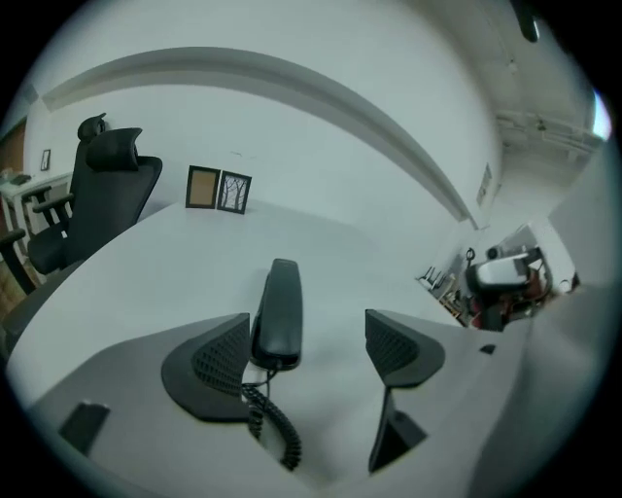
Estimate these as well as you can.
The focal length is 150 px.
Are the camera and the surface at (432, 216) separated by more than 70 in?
no
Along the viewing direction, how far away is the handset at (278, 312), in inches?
Estimated at 6.2 in.
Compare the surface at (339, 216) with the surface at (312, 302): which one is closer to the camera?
The surface at (312, 302) is closer.
